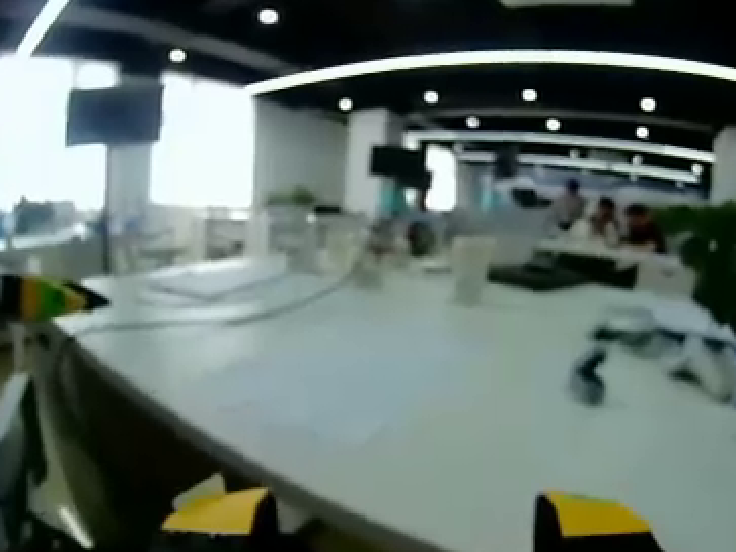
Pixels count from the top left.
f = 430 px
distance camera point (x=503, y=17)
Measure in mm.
around 3374 mm

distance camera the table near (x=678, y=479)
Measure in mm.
around 247 mm

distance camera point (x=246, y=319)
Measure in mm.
around 663 mm

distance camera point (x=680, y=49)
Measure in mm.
around 2944 mm

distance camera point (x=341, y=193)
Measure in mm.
around 6735 mm

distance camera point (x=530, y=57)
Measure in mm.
around 3813 mm

